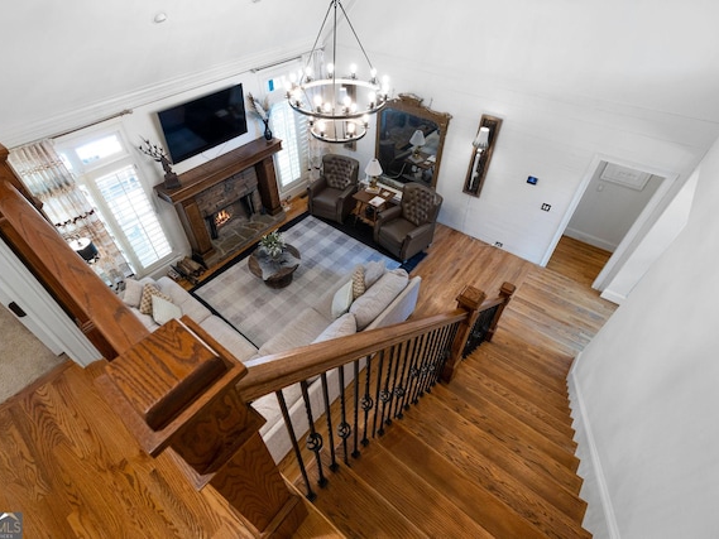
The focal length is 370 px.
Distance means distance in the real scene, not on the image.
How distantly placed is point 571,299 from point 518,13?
12.7 ft

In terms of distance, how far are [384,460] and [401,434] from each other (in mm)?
312

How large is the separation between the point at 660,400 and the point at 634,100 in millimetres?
3700

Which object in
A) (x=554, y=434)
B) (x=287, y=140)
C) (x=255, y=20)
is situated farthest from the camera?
(x=287, y=140)

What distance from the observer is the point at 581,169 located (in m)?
4.93

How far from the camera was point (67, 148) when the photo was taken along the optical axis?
4.13m

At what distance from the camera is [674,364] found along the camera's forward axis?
215 centimetres

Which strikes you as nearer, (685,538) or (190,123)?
(685,538)

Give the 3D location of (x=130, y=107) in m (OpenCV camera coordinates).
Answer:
(-2.83, -2.00, 4.49)

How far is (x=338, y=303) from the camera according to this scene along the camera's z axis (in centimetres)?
447

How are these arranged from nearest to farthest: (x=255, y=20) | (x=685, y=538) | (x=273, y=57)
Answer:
(x=685, y=538)
(x=255, y=20)
(x=273, y=57)

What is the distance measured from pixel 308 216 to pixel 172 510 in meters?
5.90

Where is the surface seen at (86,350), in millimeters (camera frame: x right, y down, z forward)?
(-1496, 442, 1981)

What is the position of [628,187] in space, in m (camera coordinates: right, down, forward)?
(4.12, -1.26, 5.87)

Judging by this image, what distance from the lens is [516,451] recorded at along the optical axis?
2509 mm

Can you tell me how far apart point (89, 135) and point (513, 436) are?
5292 millimetres

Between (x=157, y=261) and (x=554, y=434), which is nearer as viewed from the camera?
(x=554, y=434)

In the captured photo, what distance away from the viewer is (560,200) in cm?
527

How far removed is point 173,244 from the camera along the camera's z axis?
5723 mm

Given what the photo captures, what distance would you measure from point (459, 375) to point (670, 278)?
5.51 ft

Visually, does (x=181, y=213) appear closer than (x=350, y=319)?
No

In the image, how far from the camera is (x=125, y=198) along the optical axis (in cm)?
487

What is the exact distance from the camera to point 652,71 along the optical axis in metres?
4.09
